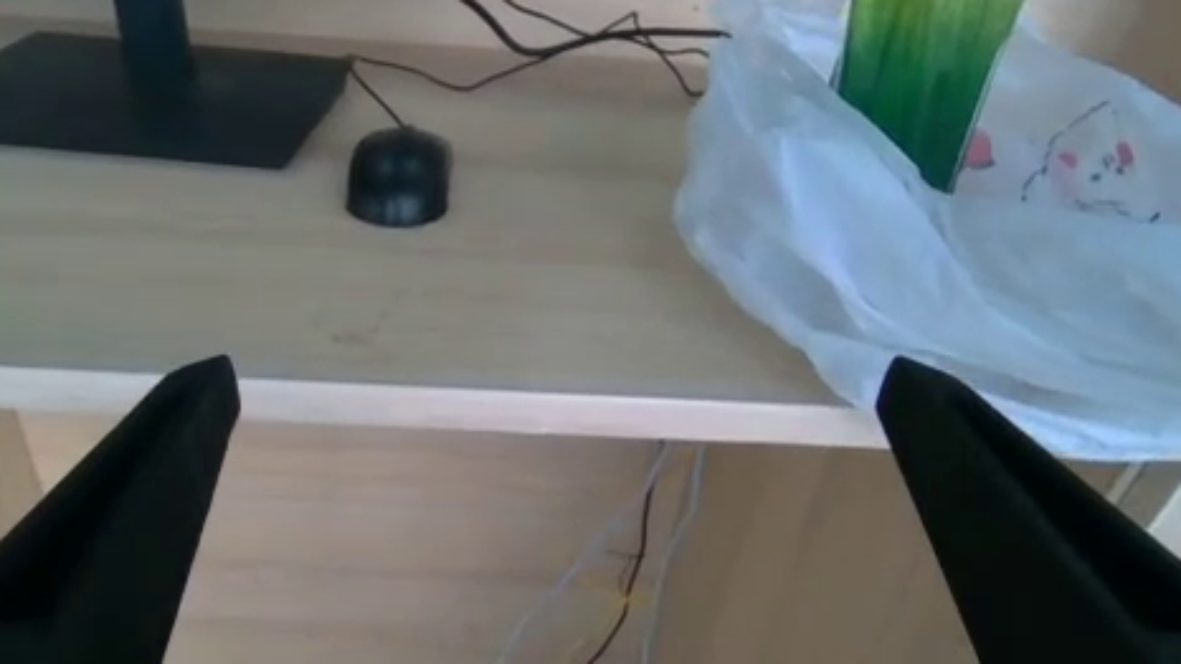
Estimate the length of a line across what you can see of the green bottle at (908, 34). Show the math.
Real size ≈ 5.8 cm
Opposite edges: (847, 11), (991, 67)
Apparent size = √((991 - 847)² + (67 - 11)²) = 155 px
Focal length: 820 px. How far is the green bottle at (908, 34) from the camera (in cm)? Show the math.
Depth = focal length · real size / apparent size = 820 · 5.8 / 155 = 30.7 cm
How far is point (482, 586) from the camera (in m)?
1.017
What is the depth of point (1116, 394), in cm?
25.1
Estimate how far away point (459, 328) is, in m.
0.329
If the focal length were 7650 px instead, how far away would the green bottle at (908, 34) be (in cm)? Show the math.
Depth = focal length · real size / apparent size = 7650 · 5.8 / 155 = 286.3 cm
